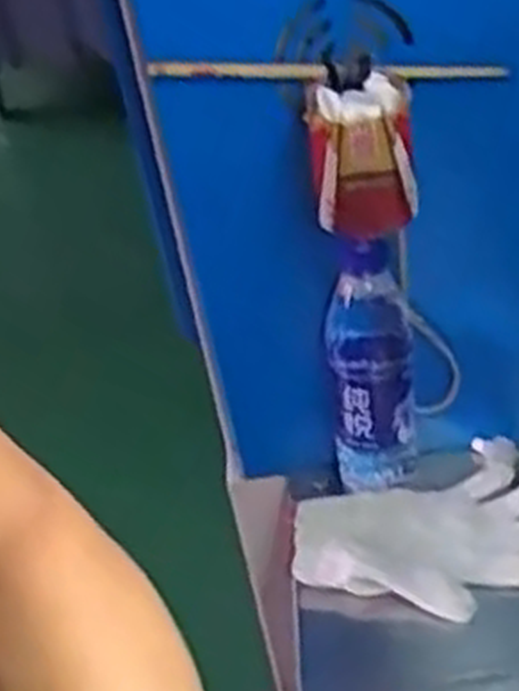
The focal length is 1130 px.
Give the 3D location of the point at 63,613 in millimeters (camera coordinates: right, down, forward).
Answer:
(-68, 94, 398)

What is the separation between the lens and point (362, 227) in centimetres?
72.7

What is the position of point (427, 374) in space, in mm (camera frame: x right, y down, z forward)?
(131, 23, 875)

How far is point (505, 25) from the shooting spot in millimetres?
806

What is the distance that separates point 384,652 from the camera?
3.012ft

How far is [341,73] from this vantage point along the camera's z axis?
0.733 metres

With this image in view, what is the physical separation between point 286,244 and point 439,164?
0.165m

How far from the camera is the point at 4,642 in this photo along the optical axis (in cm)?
40.1

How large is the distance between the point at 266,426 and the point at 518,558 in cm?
23.3

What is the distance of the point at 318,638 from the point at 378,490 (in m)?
0.155

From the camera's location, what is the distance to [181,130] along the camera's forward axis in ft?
2.585

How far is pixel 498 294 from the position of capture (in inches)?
35.33

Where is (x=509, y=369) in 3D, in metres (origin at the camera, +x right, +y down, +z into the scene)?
(0.204, 0.020, 0.910)

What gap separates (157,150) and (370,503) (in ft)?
0.980

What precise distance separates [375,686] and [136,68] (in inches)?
20.21

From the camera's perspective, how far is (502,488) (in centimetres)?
85.9

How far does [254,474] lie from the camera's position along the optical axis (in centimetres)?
94.8
